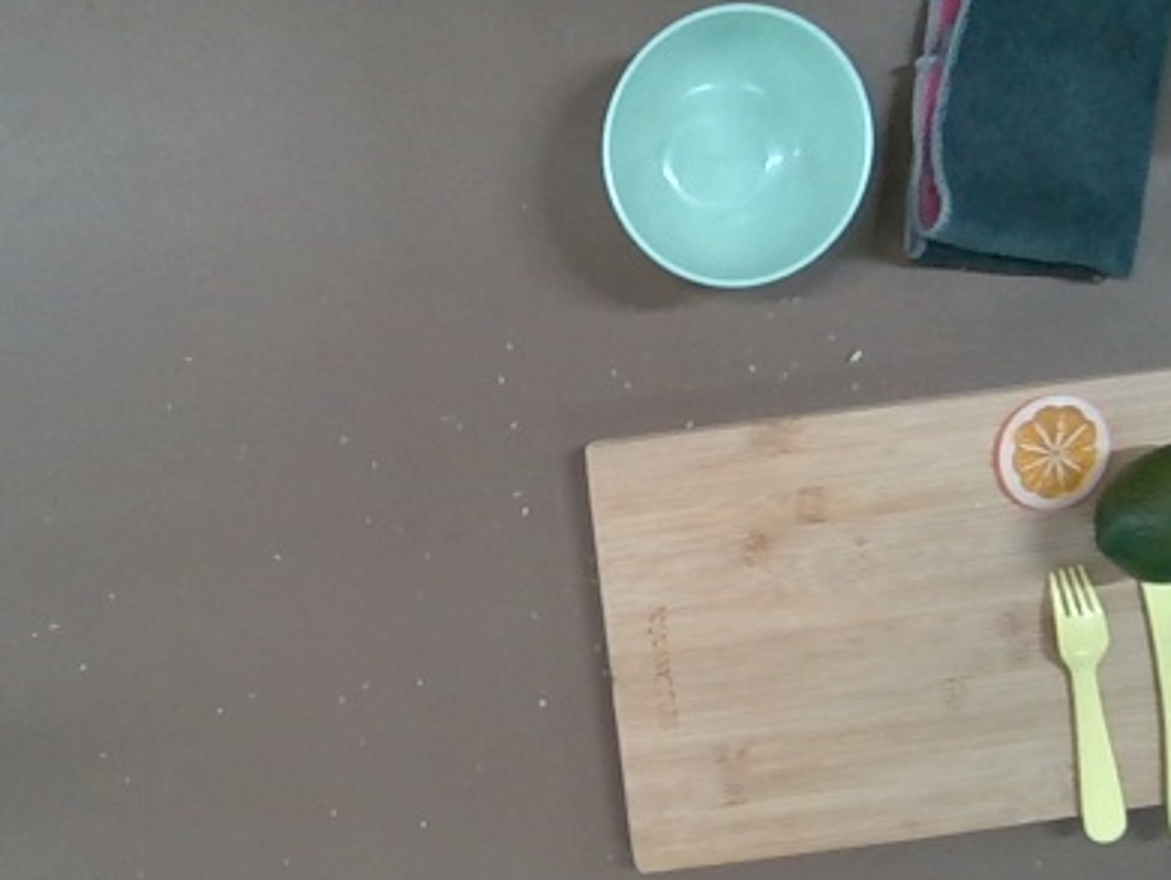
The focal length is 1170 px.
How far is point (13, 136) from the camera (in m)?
0.562
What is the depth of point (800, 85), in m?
0.526
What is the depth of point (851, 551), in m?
0.596
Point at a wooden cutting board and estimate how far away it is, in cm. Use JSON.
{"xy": [827, 614], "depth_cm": 60.4}
